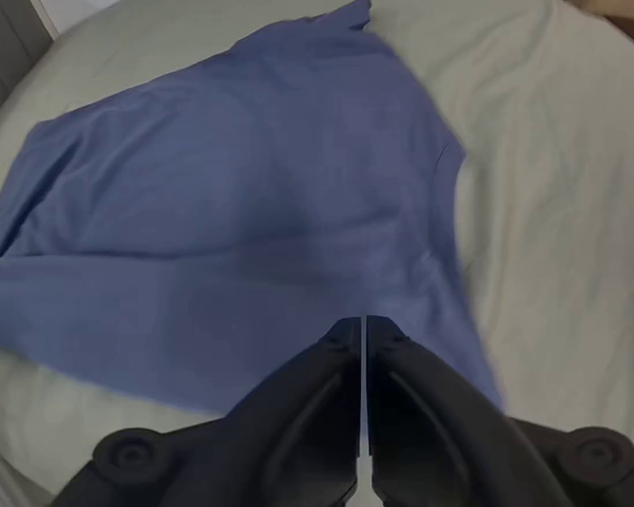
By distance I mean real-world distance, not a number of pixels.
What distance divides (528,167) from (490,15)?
284 millimetres

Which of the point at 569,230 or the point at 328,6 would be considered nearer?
the point at 569,230

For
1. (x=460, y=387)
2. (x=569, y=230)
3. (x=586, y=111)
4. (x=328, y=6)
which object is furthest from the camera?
(x=328, y=6)

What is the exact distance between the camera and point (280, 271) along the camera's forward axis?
0.237m

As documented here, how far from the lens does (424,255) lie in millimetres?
217

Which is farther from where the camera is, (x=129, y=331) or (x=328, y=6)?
(x=328, y=6)

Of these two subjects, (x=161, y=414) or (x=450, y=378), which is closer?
(x=450, y=378)

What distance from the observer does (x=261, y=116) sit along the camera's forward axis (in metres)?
0.311

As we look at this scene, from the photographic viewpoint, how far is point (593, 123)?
0.742ft

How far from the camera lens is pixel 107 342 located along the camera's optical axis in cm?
24.2

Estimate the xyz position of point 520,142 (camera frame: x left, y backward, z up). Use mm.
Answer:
(-176, -236, 91)

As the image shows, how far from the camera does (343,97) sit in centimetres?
29.5

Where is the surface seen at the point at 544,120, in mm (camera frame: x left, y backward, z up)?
(-213, -240, 117)

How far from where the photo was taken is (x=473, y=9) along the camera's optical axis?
0.339 m

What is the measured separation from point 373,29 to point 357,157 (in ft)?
0.733

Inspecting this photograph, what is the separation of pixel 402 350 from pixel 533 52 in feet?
1.301

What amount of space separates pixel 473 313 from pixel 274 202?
170 millimetres

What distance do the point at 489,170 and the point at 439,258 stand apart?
0.293 ft

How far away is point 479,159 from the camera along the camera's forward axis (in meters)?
0.237

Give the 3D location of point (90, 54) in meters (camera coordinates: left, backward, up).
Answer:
(0.534, -0.541, 0.406)

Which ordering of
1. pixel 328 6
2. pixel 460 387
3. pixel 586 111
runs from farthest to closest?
1. pixel 328 6
2. pixel 586 111
3. pixel 460 387

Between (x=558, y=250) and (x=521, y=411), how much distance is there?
116 mm

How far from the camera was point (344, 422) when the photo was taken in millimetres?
88
